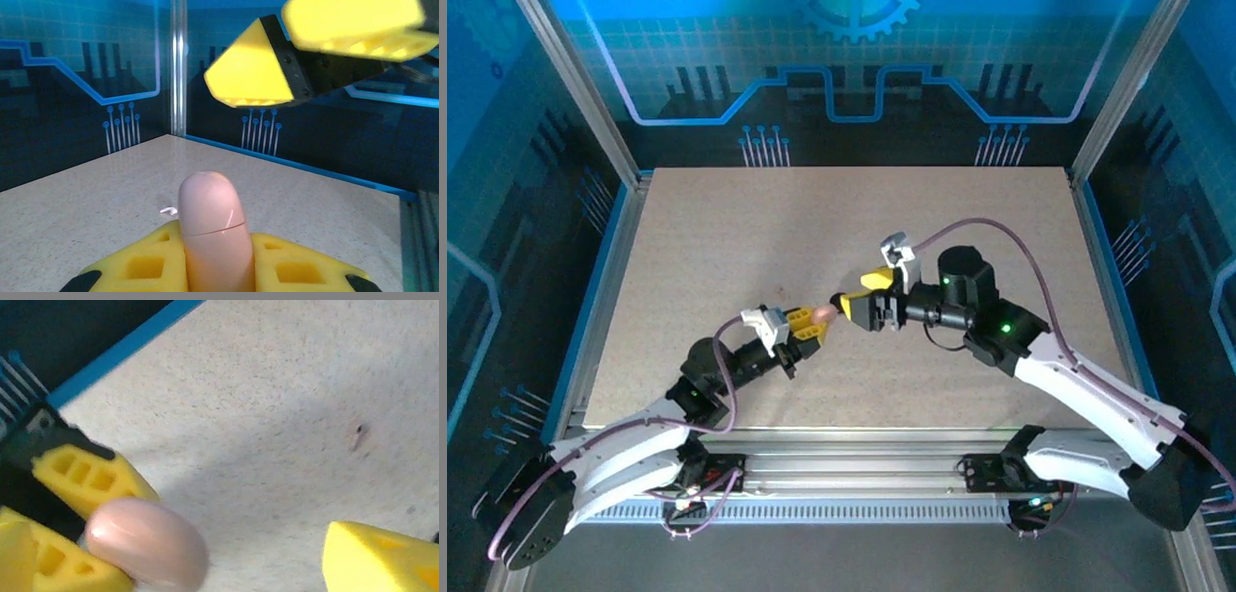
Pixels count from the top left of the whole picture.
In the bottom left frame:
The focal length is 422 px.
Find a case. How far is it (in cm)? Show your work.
Pixel: (147, 546)
Endpoints: (99, 507), (202, 584)
Span in the image = √((202 − 99)² + (584 − 507)²) = 129 px
Physical span ≈ 4.7 cm
Depth = focal length × physical span / span in the image = 422 × 4.7 / 129 = 15.4 cm
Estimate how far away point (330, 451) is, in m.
0.420
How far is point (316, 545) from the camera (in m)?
0.365
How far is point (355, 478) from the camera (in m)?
0.389
